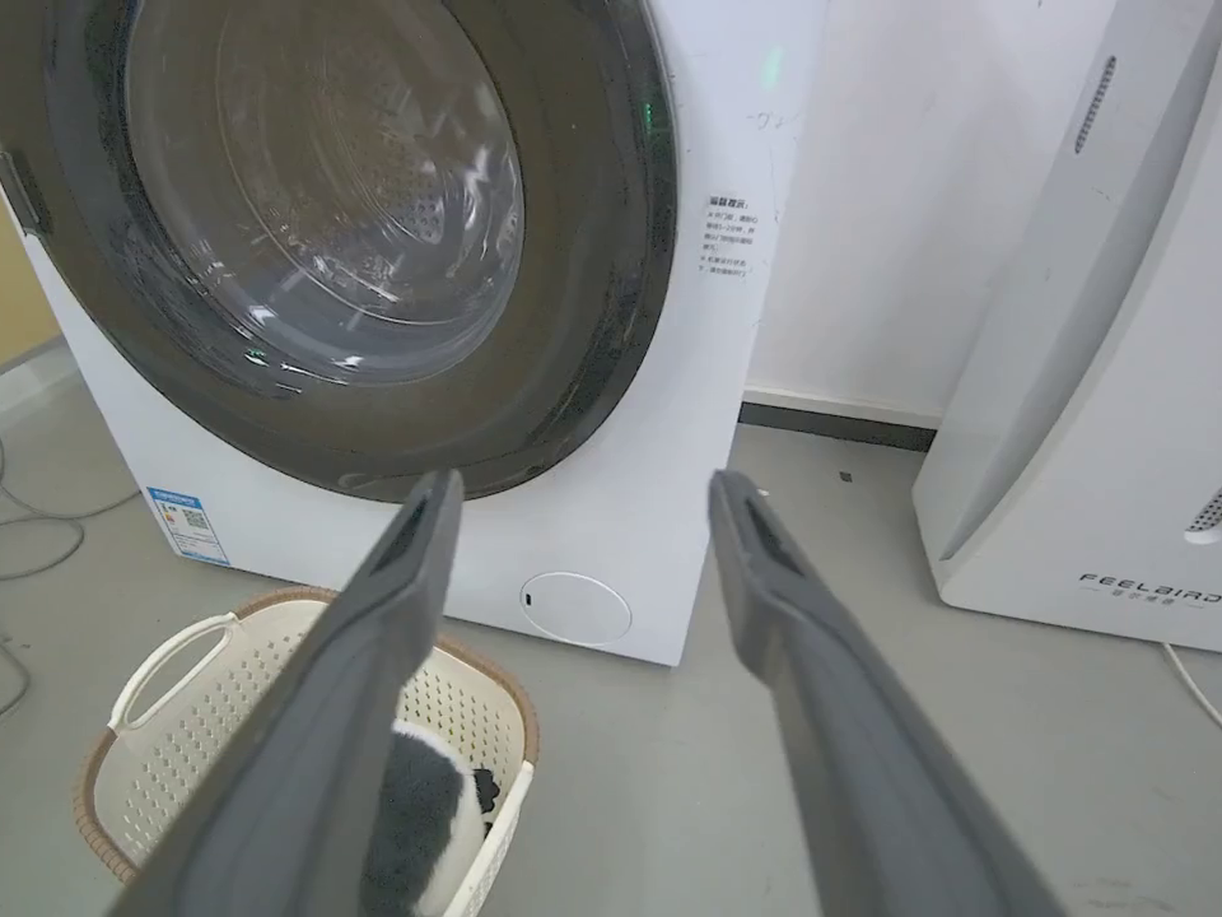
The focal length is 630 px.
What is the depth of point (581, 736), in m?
0.616
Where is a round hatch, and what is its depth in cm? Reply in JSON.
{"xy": [575, 608], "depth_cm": 62.2}
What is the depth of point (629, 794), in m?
0.572
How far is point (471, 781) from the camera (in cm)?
47.5
